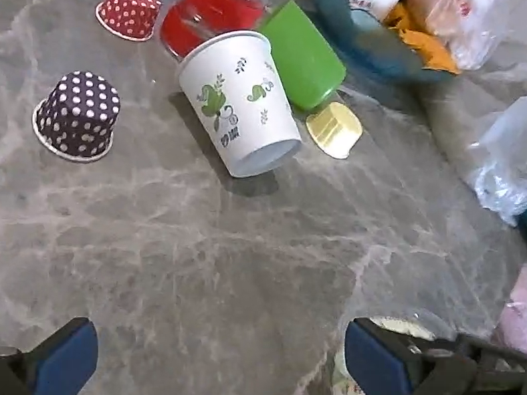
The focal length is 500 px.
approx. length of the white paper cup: 92 millimetres.
